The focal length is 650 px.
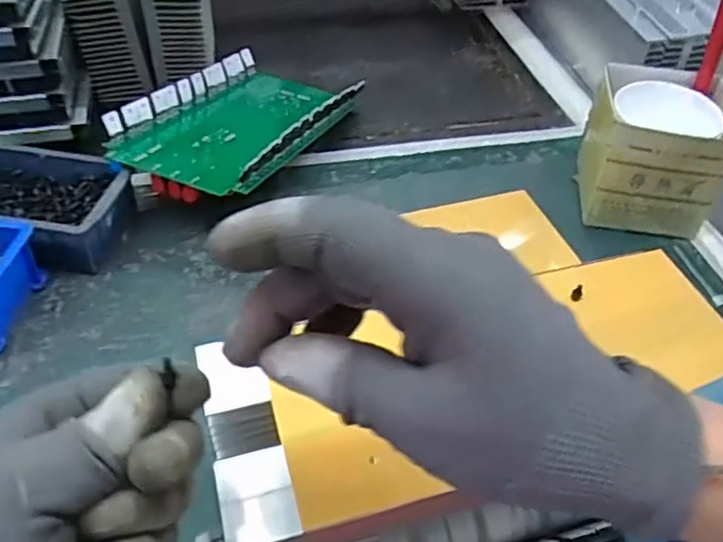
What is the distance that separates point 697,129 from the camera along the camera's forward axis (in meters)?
0.589

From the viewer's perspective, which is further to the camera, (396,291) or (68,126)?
(68,126)

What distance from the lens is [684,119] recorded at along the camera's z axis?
1.962 feet

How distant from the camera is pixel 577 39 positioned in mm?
834

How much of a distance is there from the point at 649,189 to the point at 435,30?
0.461 metres

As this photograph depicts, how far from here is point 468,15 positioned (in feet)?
3.061

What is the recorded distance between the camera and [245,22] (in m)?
0.990

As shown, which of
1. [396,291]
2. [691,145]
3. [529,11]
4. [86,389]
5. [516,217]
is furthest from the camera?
[529,11]

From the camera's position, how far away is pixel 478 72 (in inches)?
31.67

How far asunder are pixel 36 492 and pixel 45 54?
1.693 ft

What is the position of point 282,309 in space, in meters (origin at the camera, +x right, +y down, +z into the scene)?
(-0.025, 0.012, 0.211)

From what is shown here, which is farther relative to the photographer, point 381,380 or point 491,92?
point 491,92

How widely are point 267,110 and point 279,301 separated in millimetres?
513

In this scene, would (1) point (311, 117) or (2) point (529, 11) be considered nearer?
(1) point (311, 117)

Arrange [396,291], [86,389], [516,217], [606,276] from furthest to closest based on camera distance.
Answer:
[516,217] → [606,276] → [86,389] → [396,291]

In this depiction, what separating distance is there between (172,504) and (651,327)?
283 millimetres

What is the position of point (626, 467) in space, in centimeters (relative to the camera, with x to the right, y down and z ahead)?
(7.6, 5.6, 18.2)

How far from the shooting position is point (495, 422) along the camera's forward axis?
17.6cm

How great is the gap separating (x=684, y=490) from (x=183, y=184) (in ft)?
1.503

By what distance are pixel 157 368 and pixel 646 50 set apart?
64.1 centimetres

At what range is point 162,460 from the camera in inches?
8.49

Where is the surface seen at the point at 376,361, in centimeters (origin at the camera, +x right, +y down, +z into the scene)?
(0.5, 2.7, 19.5)

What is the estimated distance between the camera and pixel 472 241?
19.3cm
